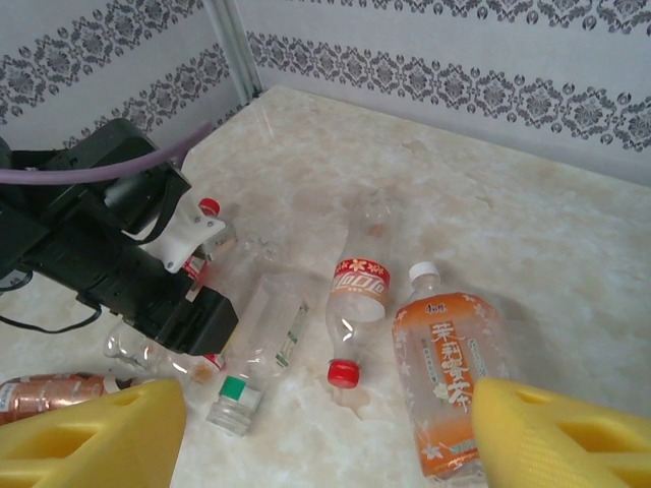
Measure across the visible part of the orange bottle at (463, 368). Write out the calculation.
Actual size ≈ 9.1 cm
Edge pixels: (402, 383), (512, 357)
Size in pixels = √((512 - 402)² + (383 - 357)²) = 113 px
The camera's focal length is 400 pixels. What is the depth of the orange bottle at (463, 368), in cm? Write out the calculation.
Depth = focal length × actual size / size in pixels = 400 × 9.1 / 113 = 32.2 cm
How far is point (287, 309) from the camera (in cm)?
46.1
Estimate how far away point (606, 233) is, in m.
0.463
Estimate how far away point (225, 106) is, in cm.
84.9
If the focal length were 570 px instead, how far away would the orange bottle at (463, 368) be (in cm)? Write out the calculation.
Depth = focal length × actual size / size in pixels = 570 × 9.1 / 113 = 45.9 cm
